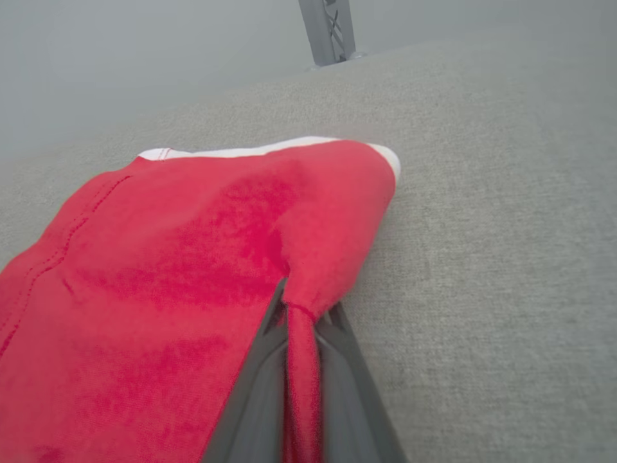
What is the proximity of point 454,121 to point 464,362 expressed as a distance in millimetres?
131

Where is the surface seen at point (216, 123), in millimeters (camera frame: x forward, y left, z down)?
(253, 73, -84)

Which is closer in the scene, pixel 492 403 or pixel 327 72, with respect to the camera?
pixel 492 403

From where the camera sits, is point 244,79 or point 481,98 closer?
point 481,98

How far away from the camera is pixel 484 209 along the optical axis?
0.437 ft

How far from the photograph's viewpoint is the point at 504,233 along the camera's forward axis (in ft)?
0.41

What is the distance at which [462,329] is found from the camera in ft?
0.34

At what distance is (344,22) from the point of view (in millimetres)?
502

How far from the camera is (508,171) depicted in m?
0.14

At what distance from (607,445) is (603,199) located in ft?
0.29

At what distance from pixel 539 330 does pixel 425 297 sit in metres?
0.04

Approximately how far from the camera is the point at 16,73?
22.22 inches

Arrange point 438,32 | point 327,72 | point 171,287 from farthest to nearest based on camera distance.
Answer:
1. point 438,32
2. point 327,72
3. point 171,287

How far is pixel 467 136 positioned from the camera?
0.17 metres

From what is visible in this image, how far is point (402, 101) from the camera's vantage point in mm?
203

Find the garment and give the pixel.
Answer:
(166,263)

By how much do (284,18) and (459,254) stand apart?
19.95 inches

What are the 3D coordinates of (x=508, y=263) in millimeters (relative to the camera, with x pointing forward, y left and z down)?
(116, -73, 12)
